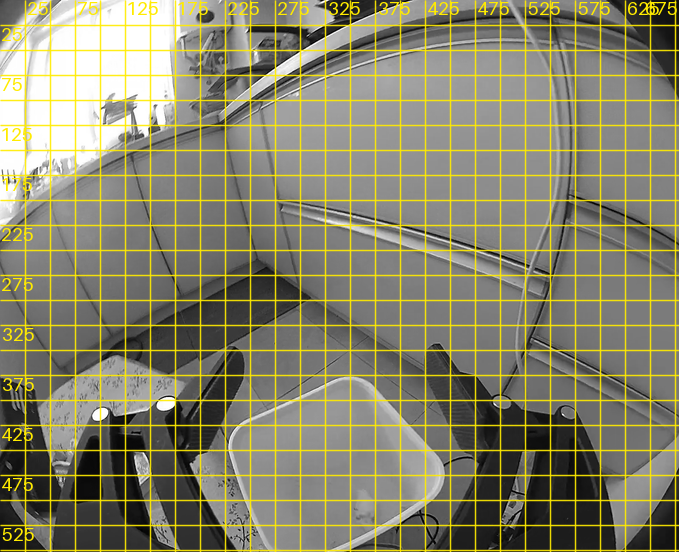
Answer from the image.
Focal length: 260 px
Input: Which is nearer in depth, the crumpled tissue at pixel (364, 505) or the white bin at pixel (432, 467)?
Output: white bin
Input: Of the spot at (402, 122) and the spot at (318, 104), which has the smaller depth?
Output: spot at (402, 122)
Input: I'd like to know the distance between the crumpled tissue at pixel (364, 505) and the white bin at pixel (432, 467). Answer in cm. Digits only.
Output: 24.2
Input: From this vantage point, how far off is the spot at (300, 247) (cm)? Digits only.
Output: 78.8
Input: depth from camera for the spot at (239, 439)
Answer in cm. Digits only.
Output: 30.0
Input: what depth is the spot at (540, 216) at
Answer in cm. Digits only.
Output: 24.0
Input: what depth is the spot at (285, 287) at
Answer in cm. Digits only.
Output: 110.8
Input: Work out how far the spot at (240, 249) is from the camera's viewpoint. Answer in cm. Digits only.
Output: 113.3
